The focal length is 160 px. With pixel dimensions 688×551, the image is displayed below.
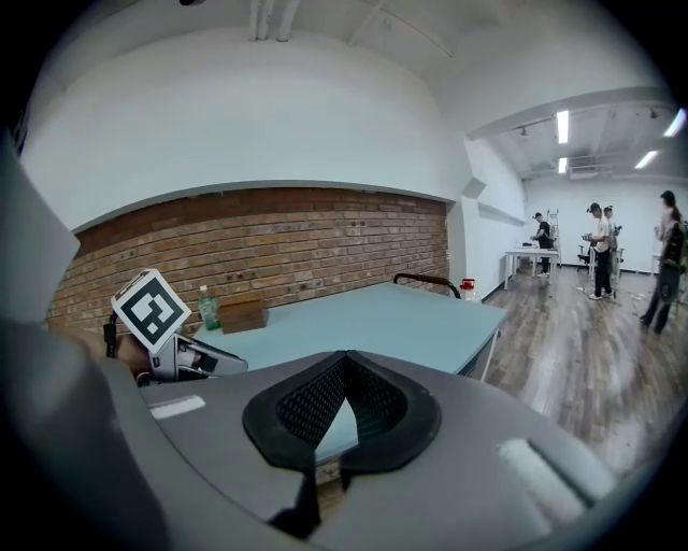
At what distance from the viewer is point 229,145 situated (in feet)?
1.877

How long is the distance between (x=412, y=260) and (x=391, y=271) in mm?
247

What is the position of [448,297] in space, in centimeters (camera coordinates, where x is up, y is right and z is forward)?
(-13.2, 50.9, 72.6)

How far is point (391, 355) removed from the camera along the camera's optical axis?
1.291ft

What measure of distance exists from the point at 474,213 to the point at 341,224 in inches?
59.84

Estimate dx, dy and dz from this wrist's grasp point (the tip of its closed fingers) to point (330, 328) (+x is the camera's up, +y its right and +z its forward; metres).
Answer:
(-0.161, -0.054, 0.475)

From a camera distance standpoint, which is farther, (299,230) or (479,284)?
(479,284)

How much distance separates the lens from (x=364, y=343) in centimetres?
46.4

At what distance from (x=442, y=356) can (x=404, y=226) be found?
1098 mm

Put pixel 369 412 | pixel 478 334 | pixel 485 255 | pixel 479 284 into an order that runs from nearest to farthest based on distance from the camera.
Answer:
pixel 369 412, pixel 478 334, pixel 479 284, pixel 485 255

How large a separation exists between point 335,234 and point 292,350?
28.74 inches

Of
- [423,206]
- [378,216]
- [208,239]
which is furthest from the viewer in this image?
[423,206]

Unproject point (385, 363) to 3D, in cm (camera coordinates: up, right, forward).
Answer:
(-5.6, 2.3, 8.9)

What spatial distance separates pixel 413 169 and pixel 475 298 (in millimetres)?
1149

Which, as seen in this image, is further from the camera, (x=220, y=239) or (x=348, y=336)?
(x=220, y=239)

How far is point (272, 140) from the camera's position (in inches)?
25.97

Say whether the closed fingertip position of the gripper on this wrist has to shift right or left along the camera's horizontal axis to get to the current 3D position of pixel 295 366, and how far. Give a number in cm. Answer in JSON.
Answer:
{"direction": "left", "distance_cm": 2.4}

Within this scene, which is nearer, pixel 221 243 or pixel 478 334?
pixel 478 334

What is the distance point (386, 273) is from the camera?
1196 millimetres

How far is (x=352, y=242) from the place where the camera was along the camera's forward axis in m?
1.055

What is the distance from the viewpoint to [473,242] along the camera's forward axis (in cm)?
144.5

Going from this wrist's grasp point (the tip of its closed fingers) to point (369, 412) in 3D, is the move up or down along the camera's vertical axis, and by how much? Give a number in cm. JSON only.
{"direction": "down", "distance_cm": 3.1}

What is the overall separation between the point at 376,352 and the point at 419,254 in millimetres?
1151

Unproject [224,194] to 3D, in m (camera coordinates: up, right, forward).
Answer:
(0.414, -0.659, 0.700)

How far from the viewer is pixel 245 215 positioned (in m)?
0.765

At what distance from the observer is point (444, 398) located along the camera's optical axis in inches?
2.05

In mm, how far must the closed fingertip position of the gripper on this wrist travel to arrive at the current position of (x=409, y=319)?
550
